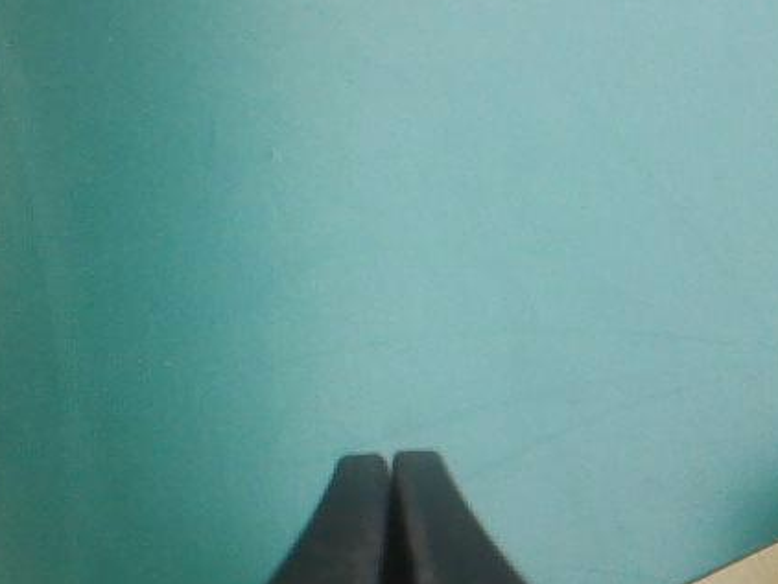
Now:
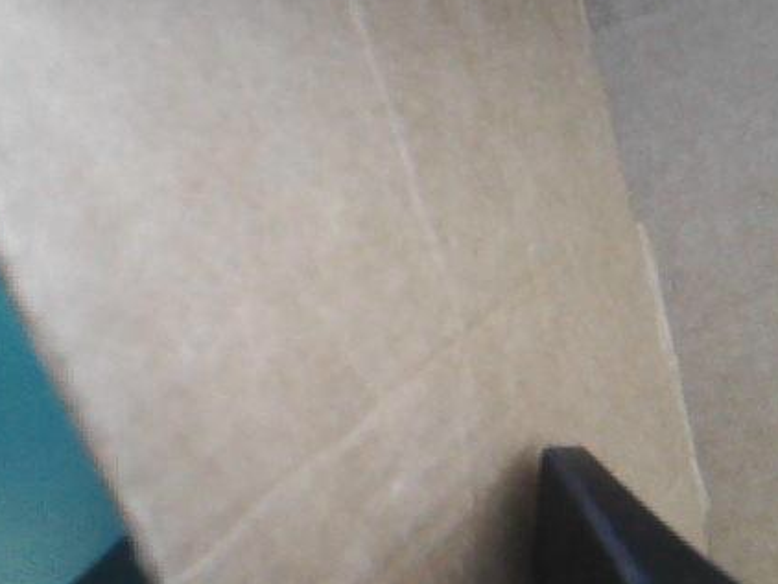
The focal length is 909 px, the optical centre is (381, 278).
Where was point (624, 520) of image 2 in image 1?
on the gripper
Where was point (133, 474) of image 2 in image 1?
moved
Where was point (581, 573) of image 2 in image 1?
on the gripper
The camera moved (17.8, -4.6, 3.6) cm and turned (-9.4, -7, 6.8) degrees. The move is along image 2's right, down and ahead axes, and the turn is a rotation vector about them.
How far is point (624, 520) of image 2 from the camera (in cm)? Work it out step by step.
Same point in image 1: it moves with the camera, so can't triangulate
Estimated depth ≈ 9.5 cm
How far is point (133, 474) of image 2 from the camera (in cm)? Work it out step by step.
Same point in image 1: it moved, so can't triangulate
Estimated depth ≈ 7.3 cm
